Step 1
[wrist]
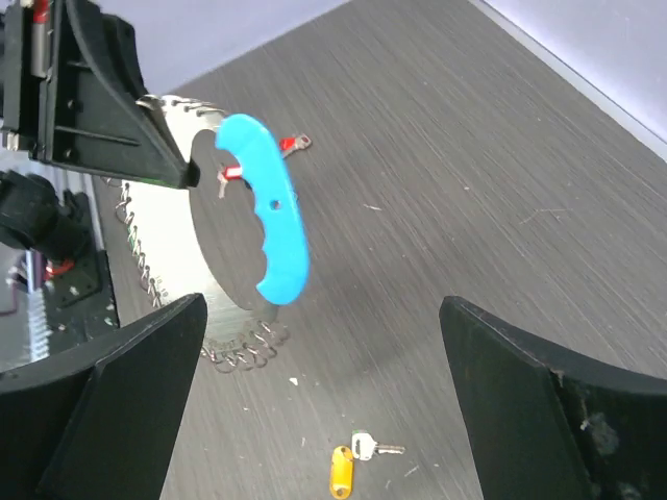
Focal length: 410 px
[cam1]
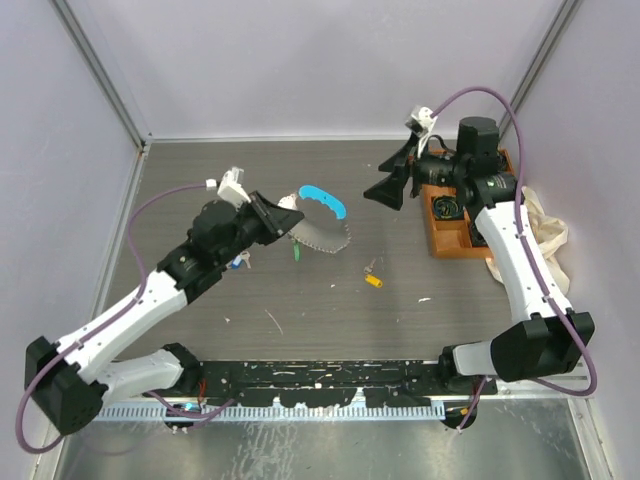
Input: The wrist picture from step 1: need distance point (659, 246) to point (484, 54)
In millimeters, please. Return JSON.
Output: {"answer_mm": 370}
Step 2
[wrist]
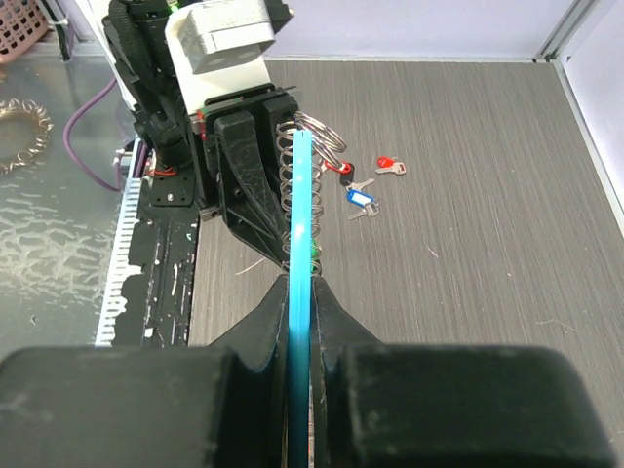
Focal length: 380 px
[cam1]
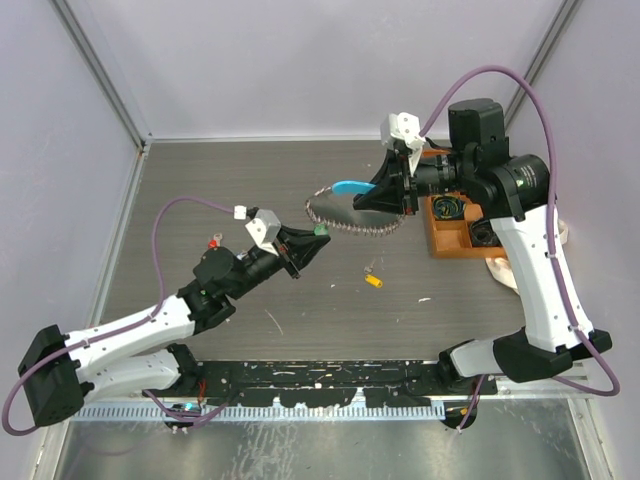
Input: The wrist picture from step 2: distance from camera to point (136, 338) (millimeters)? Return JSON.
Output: {"answer_mm": 541}
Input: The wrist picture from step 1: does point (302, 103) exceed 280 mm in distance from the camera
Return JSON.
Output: {"answer": true}
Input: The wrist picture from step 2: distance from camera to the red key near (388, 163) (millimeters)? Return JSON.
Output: {"answer_mm": 677}
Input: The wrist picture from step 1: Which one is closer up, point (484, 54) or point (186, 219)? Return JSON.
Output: {"answer": "point (186, 219)"}
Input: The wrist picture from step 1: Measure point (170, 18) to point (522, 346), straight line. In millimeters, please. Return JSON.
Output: {"answer_mm": 821}
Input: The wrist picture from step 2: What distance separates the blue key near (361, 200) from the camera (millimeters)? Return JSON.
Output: {"answer_mm": 641}
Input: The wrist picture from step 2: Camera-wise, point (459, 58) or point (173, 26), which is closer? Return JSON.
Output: {"answer": "point (173, 26)"}
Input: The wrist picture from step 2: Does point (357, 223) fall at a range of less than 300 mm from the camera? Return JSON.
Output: {"answer": false}
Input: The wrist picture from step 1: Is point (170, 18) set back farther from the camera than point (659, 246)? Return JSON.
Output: {"answer": true}
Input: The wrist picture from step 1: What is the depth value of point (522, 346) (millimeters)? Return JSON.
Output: {"answer_mm": 94}
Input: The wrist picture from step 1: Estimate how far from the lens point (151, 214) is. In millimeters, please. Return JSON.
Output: {"answer_mm": 269}
